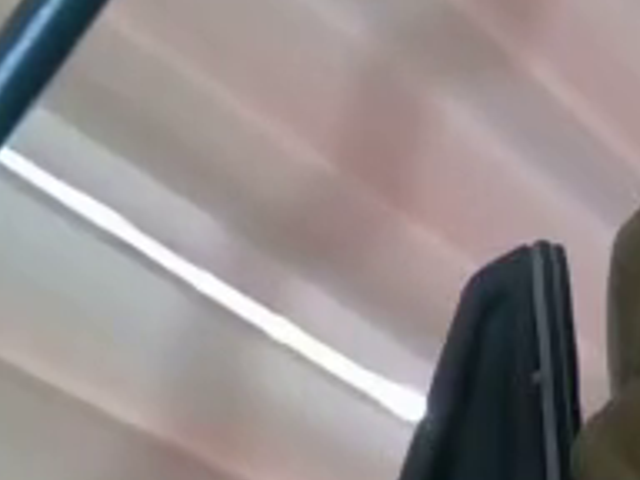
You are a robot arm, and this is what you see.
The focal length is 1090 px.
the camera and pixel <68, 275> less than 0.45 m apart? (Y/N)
N
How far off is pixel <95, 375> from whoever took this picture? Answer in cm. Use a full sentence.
Pixel <95, 375> has a depth from the camera of 70.2 cm.
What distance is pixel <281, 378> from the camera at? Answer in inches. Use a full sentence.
The camera sees pixel <281, 378> at a depth of 29.5 in.
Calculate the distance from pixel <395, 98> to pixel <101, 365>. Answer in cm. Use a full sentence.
As the crow flies, pixel <395, 98> to pixel <101, 365> is 25.5 cm.
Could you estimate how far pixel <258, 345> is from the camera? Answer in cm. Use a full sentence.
The z-distance from the camera to pixel <258, 345> is 73.6 cm.
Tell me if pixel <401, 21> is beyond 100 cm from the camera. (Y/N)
N
